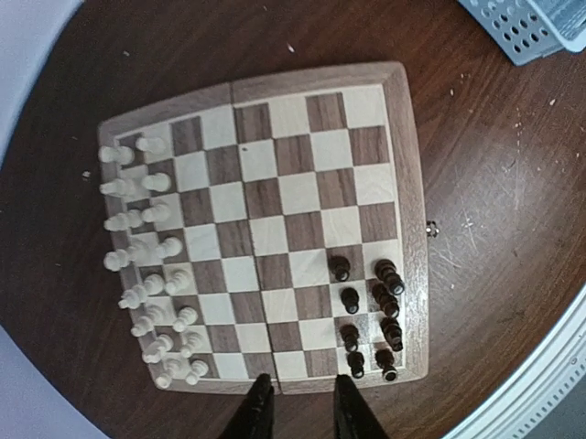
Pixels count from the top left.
| fingers closest to the board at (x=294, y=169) or the light blue basket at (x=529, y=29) | board |
